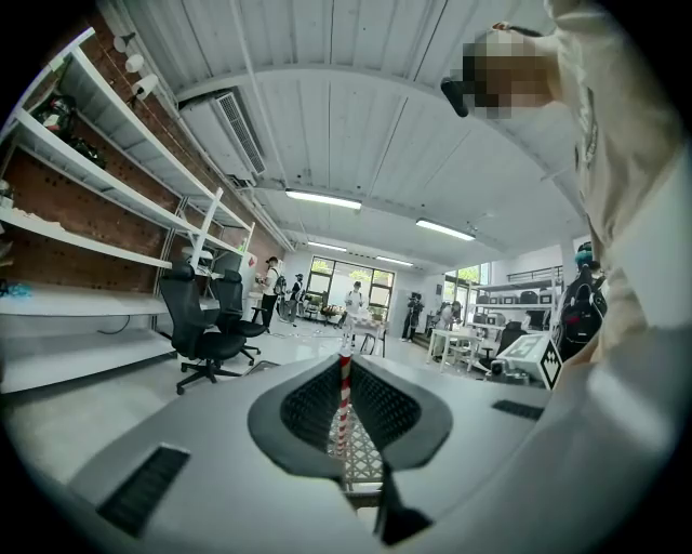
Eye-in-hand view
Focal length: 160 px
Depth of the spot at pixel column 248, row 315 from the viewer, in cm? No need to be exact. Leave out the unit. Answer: 297
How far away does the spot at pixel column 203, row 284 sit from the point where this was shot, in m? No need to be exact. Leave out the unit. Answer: 2.12
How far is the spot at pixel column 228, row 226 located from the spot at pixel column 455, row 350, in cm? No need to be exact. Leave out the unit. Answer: 501
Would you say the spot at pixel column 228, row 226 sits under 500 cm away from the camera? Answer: yes
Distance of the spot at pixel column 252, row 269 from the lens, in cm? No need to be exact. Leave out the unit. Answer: 275
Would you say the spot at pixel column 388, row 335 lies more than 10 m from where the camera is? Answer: no
